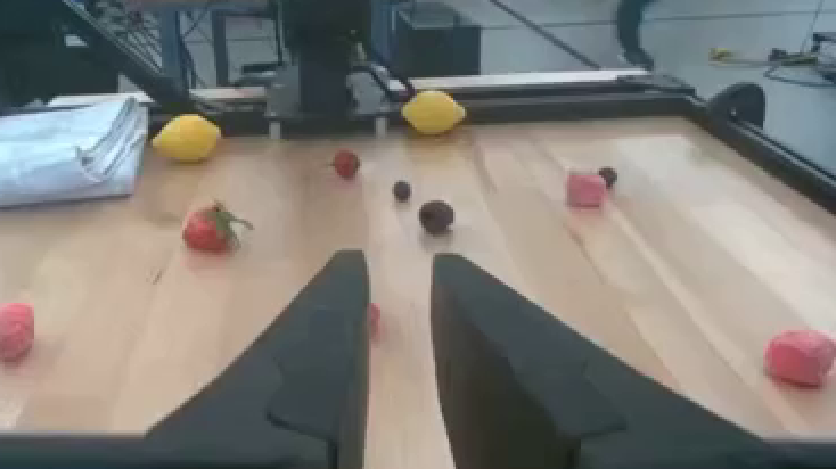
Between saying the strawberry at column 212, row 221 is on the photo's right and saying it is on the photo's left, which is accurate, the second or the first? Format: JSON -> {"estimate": "the second"}
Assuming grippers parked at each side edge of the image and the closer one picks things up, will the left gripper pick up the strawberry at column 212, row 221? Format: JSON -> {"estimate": "yes"}
